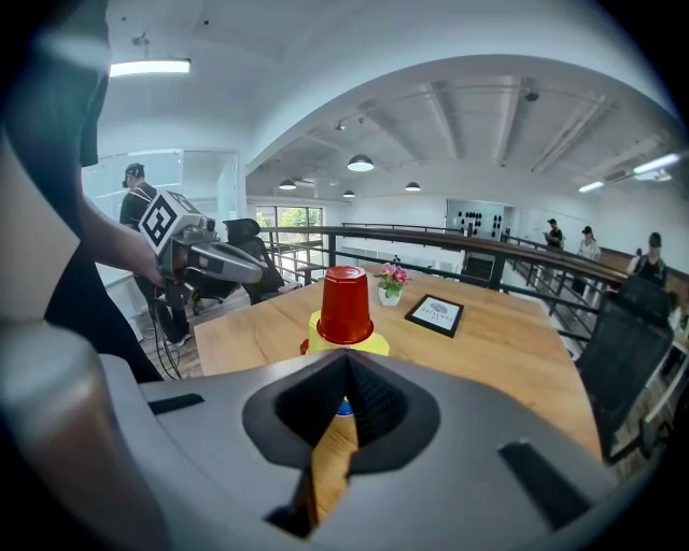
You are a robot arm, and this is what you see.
how far is it the spot at (482, 160) to the spot at (218, 186)
In m, please. Tell me briefly.

Approximately 7.10 m.

Compute the depth difference, the spot at (297, 213) minus the spot at (450, 179). In m, please. Tell me briefly.

Close to 1.67 m.

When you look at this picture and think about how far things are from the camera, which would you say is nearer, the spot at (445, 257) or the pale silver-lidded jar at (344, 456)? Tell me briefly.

I can't spot any pale silver-lidded jar.

